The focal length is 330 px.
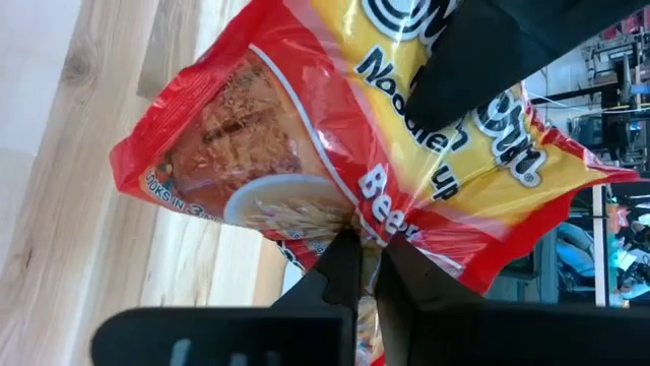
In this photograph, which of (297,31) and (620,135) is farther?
(620,135)

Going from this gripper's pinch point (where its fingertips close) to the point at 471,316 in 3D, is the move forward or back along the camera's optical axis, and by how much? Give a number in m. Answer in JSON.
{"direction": "back", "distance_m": 0.071}

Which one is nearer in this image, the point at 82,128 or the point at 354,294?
the point at 354,294

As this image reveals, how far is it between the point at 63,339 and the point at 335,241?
0.727ft

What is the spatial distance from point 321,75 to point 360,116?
1.6 centimetres

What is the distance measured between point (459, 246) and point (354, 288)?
0.069 m

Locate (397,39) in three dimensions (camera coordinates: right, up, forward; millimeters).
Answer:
(20, 41, 93)

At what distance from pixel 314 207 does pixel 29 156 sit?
0.659 feet

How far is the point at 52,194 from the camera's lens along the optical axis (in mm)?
206

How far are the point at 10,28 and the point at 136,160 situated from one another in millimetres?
172

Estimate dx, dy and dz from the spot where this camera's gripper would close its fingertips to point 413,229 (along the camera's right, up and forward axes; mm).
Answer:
(20, 3, 9)

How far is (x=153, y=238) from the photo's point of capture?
0.249m

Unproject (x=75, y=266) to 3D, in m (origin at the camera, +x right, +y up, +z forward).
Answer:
(-0.165, -0.053, 0.213)

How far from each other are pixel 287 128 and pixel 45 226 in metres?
0.198

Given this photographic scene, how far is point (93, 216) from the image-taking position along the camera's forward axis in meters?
0.222

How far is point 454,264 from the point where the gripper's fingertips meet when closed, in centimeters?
4.0

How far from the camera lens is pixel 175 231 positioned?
261 millimetres

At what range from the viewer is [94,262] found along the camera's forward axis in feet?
0.726

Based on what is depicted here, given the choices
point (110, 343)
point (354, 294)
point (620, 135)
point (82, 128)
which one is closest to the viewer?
point (110, 343)

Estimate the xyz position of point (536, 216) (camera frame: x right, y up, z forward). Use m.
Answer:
(0.076, -0.011, 0.119)

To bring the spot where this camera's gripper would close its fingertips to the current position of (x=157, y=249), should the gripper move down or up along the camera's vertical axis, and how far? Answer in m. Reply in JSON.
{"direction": "down", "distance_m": 0.030}

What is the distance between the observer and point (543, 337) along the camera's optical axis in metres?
0.036

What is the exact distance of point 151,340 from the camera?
0.036 meters

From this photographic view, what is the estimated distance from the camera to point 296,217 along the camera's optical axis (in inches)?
4.39

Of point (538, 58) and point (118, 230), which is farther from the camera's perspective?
point (118, 230)

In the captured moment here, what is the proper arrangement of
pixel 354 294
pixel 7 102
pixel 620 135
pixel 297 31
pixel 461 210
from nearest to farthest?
pixel 354 294 → pixel 297 31 → pixel 461 210 → pixel 7 102 → pixel 620 135

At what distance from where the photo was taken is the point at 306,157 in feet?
0.331
